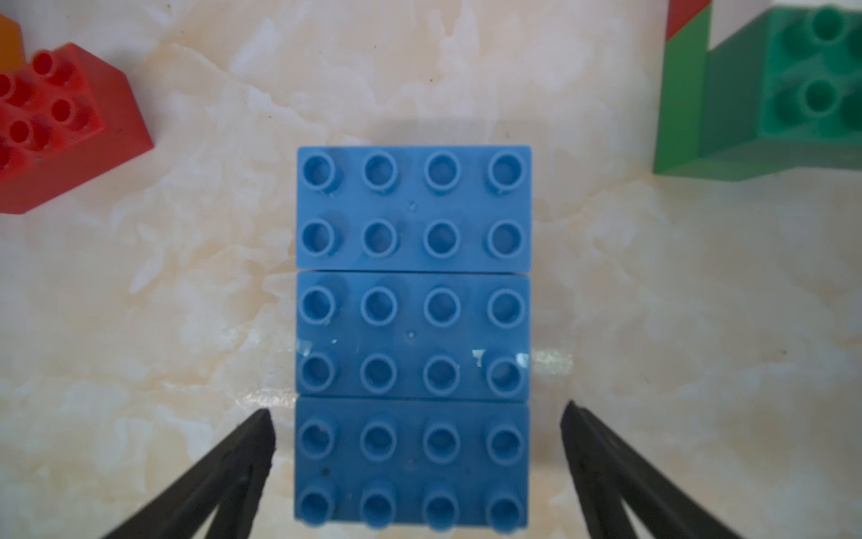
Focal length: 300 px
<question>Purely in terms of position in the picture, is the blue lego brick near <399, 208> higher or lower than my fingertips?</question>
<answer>Higher.</answer>
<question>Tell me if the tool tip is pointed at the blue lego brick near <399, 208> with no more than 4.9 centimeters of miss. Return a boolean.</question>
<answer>False</answer>
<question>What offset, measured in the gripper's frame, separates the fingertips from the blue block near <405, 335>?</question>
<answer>0.5 centimeters left; 3.6 centimeters up; 0.0 centimeters back.</answer>
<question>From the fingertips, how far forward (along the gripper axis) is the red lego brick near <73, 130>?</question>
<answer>Approximately 4.7 centimeters.</answer>
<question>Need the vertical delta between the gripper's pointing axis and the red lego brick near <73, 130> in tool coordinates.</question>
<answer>7.9 centimeters up.</answer>
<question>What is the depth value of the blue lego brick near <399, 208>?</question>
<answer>Approximately 7.9 centimeters.</answer>
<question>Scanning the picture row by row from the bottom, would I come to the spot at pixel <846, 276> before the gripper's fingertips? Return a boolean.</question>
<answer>False.</answer>
